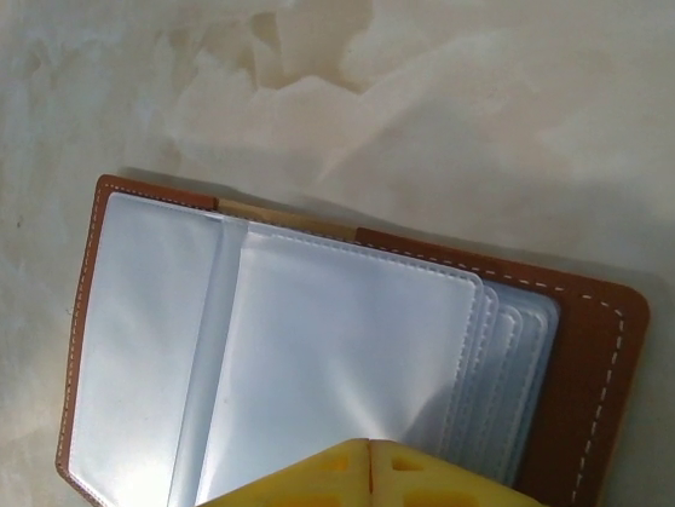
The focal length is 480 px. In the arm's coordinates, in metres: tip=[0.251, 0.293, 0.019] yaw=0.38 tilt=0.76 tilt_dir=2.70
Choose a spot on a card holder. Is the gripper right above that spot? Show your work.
Card holder: at (583, 353)
Spot straight below the gripper: (392, 454)
Gap right in the picture ≈ 0.038 m
Gap up in the picture ≈ 0.022 m
Picture right, in the arm's axes = (cos(yaw), sin(yaw)) = (cos(0.38), sin(0.38)) = (0.929, 0.371)
Picture up, in the arm's axes = (-sin(yaw), cos(yaw)) = (-0.371, 0.929)
Move = gap right × picture right + gap up × picture up = 0.038 × (0.929, 0.371) + 0.022 × (-0.371, 0.929) = (0.027, 0.035) m
Target = tip + move = (0.251, 0.293) + (0.027, 0.035) = (0.278, 0.328) m
Length of the move = √(0.027² + 0.035²) = 0.044 m
Lined up (within 0.02 m)? 0.044 ≥ 0.02, so no
